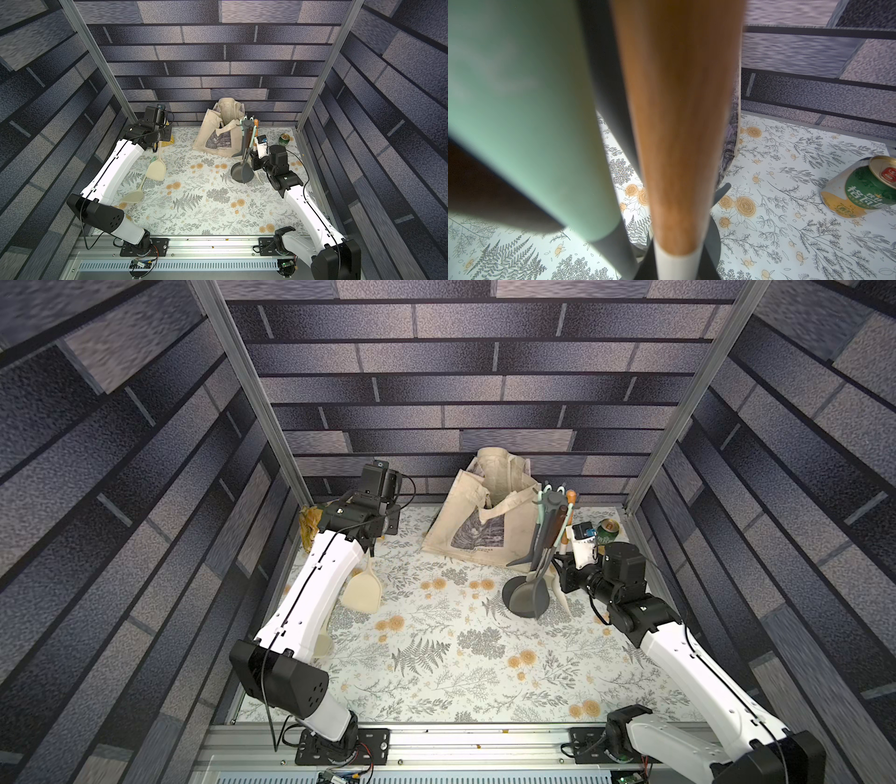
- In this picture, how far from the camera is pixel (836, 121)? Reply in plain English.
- Looks like 44.3 cm.
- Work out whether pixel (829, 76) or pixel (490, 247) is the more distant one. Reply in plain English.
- That would be pixel (829, 76).
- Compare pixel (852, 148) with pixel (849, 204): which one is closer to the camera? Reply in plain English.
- It looks like pixel (849, 204) is nearer.
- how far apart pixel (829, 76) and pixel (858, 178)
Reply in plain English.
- 25.5 cm or so.
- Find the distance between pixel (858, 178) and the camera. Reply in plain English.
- Estimated at 25.1 cm.
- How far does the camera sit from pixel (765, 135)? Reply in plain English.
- Maybe 43.8 cm.
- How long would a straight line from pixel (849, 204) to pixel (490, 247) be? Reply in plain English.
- The distance is about 70.3 cm.
